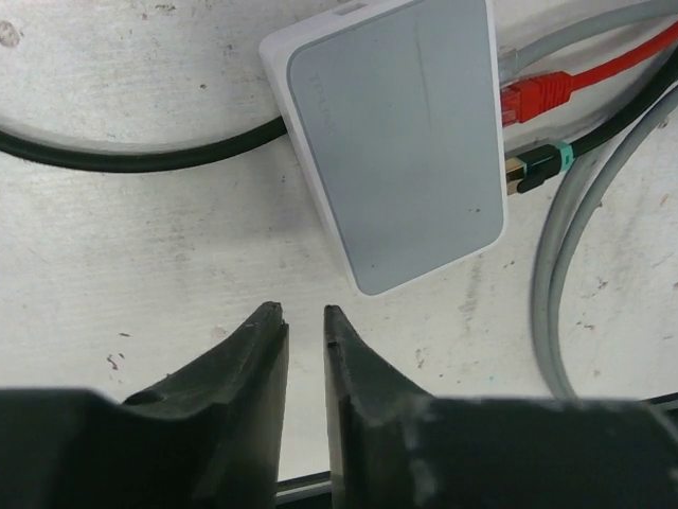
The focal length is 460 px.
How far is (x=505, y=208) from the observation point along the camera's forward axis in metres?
0.185

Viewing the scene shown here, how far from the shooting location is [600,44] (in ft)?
0.614

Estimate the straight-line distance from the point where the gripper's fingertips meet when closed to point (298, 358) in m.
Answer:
0.082

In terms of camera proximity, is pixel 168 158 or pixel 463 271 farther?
pixel 463 271

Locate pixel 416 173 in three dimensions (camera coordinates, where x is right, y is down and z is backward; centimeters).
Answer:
(2.7, -2.8, -16.3)

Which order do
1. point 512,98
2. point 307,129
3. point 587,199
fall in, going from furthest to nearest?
point 587,199
point 512,98
point 307,129

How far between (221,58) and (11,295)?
0.398 ft

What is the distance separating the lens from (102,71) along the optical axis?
0.474 ft

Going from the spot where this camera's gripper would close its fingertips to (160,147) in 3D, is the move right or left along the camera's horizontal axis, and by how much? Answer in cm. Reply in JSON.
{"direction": "left", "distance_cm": 5.1}

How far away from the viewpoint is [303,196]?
184 millimetres

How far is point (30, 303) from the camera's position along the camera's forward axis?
0.174m

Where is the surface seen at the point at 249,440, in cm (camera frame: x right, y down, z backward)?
(-1.6, 3.3, -8.0)

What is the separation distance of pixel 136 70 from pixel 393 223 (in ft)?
0.335

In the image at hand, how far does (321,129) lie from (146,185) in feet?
0.229

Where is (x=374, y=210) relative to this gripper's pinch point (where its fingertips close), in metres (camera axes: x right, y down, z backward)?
(0.025, -0.035, -0.017)

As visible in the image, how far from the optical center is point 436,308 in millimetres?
232

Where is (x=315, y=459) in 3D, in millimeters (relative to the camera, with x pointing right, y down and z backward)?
(-14, 119, -264)

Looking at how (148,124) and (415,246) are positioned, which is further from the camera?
(415,246)

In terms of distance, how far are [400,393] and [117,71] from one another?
0.444ft

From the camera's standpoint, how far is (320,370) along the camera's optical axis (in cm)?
23.1

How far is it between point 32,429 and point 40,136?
15.0cm

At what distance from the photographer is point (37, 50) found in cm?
13.7

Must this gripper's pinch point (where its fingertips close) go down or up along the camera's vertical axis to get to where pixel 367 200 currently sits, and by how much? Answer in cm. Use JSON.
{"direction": "up", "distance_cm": 3.8}

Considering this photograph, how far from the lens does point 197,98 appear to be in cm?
15.6

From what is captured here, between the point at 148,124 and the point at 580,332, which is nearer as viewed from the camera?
the point at 148,124

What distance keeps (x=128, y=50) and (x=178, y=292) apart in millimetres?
93

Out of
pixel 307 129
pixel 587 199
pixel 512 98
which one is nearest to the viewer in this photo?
pixel 307 129
